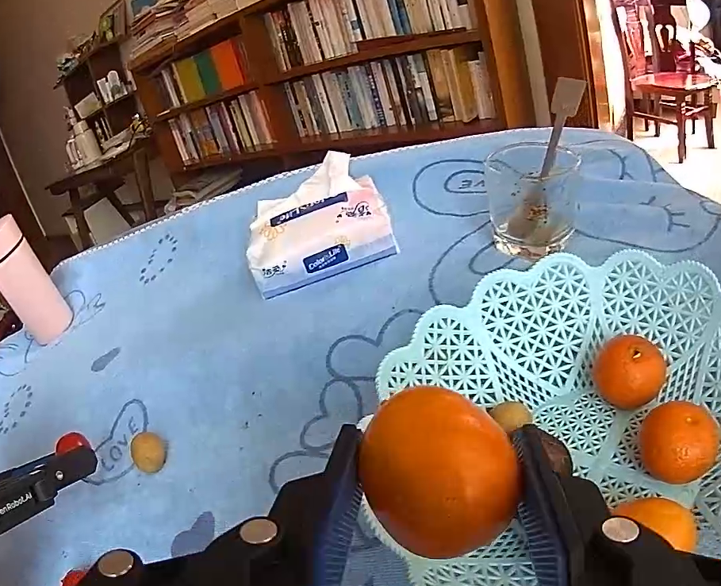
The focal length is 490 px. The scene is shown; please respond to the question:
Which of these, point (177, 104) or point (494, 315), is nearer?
point (494, 315)

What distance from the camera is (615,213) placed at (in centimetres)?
36.5

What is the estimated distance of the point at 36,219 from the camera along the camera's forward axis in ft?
13.438

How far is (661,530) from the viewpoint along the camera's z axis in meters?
0.141

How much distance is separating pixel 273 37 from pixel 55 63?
224.3cm

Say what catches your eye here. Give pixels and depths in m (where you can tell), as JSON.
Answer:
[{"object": "glass", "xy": [532, 202]}, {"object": "pink bottle", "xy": [24, 282], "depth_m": 0.486}, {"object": "small yellowish fruit", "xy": [511, 414]}, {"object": "tissue pack", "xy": [322, 246], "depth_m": 0.408}]

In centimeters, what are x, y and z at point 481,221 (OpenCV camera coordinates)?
(10.8, -6.5, 42.7)

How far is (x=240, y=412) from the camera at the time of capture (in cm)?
32.3

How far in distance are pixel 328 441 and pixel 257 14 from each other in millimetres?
1548

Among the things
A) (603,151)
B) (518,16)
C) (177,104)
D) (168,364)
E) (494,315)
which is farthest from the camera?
(177,104)

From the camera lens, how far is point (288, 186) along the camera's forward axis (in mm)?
560

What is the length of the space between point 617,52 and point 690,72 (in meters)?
0.674

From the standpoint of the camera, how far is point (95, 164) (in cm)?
221.1

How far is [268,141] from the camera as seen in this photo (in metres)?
1.774

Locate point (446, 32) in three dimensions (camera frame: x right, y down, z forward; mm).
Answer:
(201, -685, 1140)

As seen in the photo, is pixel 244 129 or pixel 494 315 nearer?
pixel 494 315

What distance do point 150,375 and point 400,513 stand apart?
0.352 meters

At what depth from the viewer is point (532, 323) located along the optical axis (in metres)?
0.265
